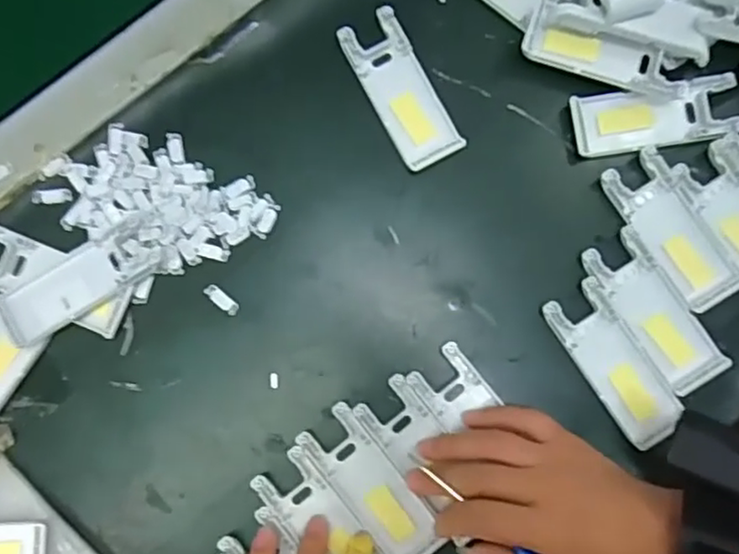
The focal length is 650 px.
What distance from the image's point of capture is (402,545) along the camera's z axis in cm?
40.2

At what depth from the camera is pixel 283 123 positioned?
436 millimetres

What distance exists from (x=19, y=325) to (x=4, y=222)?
71 millimetres

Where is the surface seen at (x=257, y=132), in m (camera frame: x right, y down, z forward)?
(-0.075, -0.096, 0.436)

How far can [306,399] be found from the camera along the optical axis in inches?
16.48

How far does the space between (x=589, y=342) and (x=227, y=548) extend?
10.30 inches

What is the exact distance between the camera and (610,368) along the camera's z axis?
1.371ft

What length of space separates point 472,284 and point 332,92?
0.157 m

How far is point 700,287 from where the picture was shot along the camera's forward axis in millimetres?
424

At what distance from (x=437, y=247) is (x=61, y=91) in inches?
10.57

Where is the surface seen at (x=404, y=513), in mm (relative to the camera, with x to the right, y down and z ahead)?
(22, 148, 406)

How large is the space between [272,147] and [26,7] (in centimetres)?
85.3

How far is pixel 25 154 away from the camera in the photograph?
1.393 ft

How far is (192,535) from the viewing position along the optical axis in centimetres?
40.8

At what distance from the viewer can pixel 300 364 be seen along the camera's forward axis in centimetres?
42.2

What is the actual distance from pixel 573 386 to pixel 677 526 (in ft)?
0.319

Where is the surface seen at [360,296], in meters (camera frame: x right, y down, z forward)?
(-0.006, 0.013, 0.426)

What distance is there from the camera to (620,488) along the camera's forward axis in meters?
0.372
